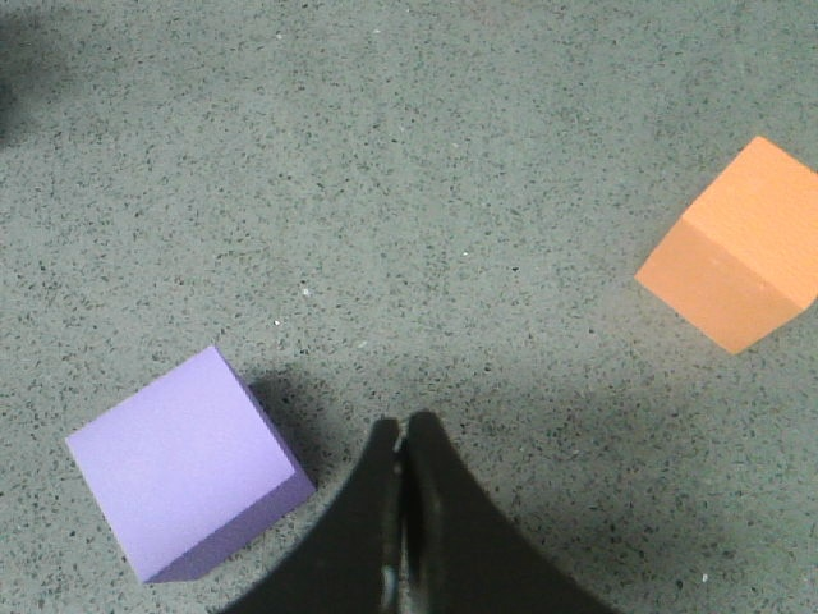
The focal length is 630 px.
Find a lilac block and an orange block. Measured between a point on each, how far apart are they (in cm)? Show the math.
Lilac block: at (188, 470), depth ≈ 22.4 cm
Orange block: at (734, 267), depth ≈ 26.4 cm
Offset across the image ≈ 22.6 cm
Depth offset = 26.4 - 22.4 = 4.0 cm
Total distance = √(offset across the image² + depth offset²) = √(22.6² + 4.0²) = 23.0 cm
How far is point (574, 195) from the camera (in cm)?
34.1
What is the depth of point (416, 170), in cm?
34.6
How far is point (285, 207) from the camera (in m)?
0.335
